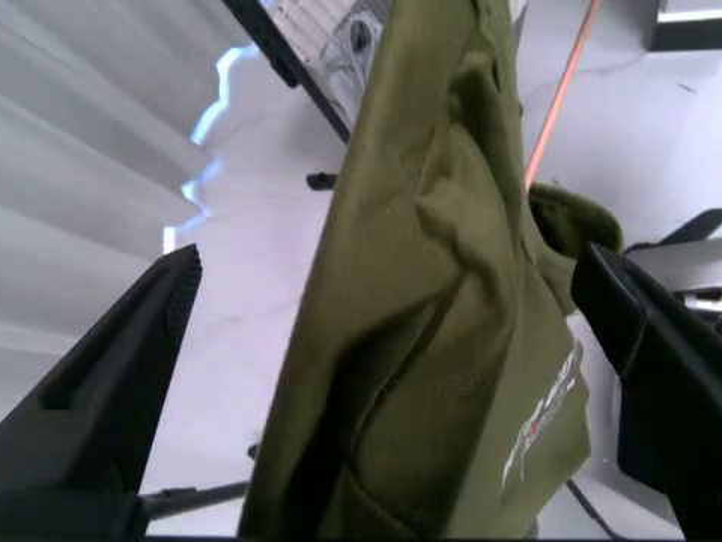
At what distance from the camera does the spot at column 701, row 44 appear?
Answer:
1064 millimeters
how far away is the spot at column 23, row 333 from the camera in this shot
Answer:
1071 millimeters
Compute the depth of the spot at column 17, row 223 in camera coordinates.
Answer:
1032 millimeters
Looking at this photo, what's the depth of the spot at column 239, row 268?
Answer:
1358 millimeters
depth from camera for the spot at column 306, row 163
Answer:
1374 millimeters
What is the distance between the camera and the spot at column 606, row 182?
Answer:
1073 millimeters
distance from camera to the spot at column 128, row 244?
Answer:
1318 millimeters
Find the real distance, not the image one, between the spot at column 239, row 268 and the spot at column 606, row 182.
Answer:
939 millimeters
